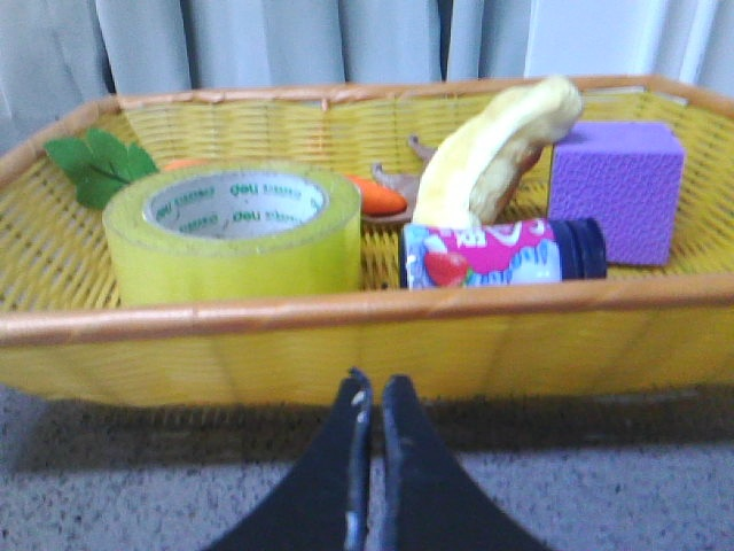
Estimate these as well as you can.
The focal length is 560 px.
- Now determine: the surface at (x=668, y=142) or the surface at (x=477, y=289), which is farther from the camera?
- The surface at (x=668, y=142).
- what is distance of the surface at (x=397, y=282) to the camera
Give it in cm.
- Approx. 29.6cm.
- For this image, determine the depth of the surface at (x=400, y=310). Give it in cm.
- Approx. 15.3cm.
